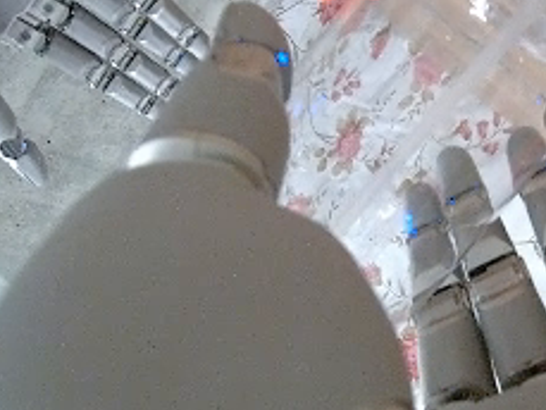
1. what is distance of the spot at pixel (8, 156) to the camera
Approximately 37.3 centimetres
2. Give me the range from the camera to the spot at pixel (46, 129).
Approximately 102.7 centimetres
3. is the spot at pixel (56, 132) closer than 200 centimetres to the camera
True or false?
True
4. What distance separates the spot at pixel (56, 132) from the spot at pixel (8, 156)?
Approximately 69.2 centimetres
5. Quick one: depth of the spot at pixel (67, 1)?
Approximately 37.9 centimetres
